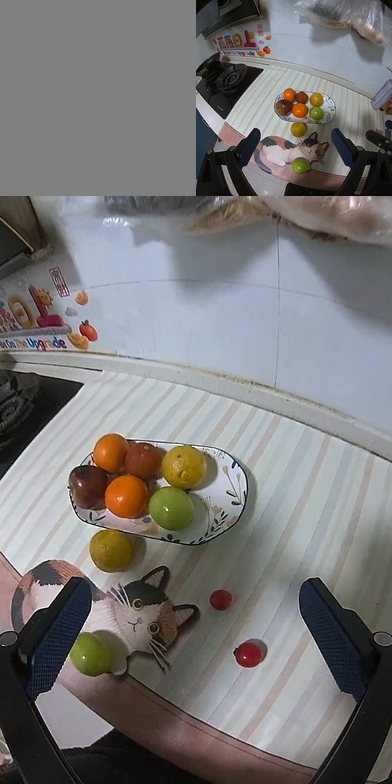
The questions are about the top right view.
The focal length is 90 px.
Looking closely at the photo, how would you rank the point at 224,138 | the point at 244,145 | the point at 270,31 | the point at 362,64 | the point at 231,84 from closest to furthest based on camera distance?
the point at 244,145 → the point at 224,138 → the point at 362,64 → the point at 270,31 → the point at 231,84

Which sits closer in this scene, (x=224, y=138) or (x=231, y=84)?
(x=224, y=138)

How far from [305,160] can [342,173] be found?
178 millimetres

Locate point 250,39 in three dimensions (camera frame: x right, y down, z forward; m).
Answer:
(-0.302, -0.408, 0.498)

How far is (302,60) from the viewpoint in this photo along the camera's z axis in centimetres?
51.6

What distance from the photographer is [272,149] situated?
0.317 metres

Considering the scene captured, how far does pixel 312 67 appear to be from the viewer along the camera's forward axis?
52.6 cm

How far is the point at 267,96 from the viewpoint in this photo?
0.460m

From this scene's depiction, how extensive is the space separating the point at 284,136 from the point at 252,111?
194 millimetres

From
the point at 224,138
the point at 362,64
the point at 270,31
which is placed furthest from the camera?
the point at 270,31

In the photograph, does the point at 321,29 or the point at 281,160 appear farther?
the point at 321,29

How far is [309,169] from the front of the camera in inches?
10.64

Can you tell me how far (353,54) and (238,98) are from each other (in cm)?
64.4

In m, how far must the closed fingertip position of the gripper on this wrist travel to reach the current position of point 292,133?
0.217

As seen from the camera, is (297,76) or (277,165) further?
(297,76)

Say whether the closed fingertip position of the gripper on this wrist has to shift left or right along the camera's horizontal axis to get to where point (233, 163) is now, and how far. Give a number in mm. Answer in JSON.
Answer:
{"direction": "left", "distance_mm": 49}

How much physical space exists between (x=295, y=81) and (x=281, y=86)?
3.47 inches

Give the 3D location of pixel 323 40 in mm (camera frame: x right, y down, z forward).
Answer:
(138, -279, 367)

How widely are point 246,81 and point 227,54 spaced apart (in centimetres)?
54.3

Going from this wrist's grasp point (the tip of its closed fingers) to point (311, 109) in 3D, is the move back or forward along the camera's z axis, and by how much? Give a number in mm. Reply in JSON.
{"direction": "forward", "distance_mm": 237}

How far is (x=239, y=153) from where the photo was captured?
0.197ft

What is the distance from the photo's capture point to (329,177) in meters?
0.244

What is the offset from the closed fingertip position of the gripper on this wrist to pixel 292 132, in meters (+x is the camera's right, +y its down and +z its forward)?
(-0.006, 0.086, 0.195)

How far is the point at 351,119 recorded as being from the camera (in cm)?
39.0

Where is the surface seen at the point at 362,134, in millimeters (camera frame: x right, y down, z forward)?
(342, 177, 341)

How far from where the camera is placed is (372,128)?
0.353m

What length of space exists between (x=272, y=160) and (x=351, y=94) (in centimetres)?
54.2
